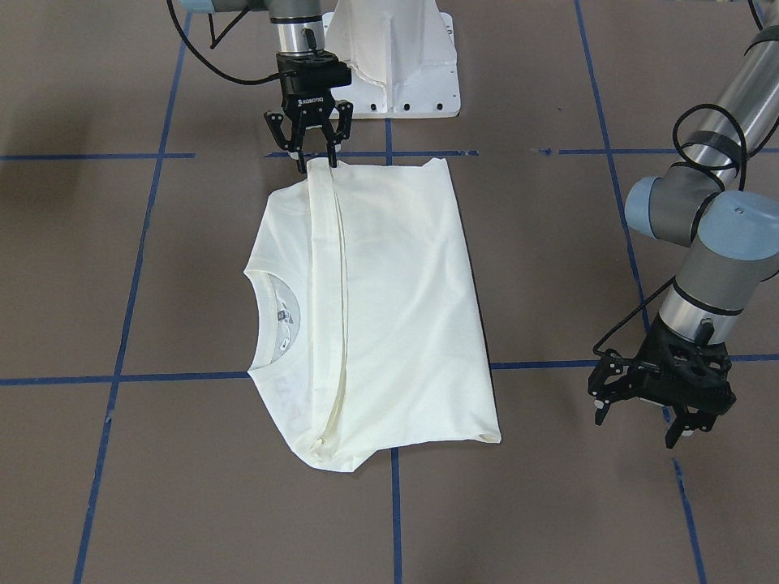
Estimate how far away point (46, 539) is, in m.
0.721
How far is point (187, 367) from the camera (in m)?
0.821
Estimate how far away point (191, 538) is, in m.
0.728
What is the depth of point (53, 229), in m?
0.910
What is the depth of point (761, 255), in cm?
53.7
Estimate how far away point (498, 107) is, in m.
1.059
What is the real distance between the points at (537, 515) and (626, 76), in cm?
84.4
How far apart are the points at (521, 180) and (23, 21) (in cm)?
101.6
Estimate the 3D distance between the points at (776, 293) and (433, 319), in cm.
56.9
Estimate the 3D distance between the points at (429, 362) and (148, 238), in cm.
50.3
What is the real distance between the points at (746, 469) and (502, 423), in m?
0.350
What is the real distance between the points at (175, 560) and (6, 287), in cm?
49.9
